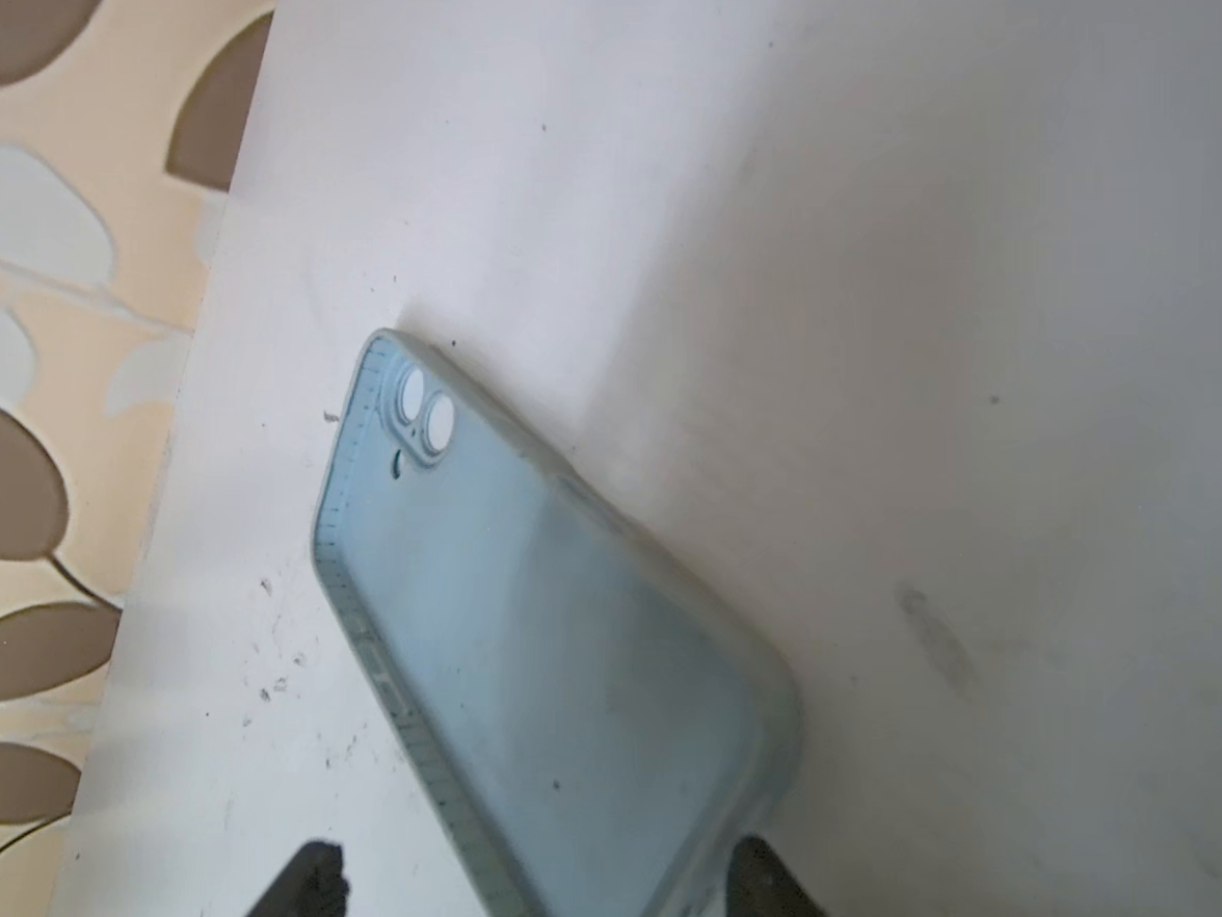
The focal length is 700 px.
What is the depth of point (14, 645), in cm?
45.1
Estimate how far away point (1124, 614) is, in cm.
7.7
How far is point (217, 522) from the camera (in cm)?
32.0
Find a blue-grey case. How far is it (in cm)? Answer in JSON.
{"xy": [585, 699], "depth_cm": 13.4}
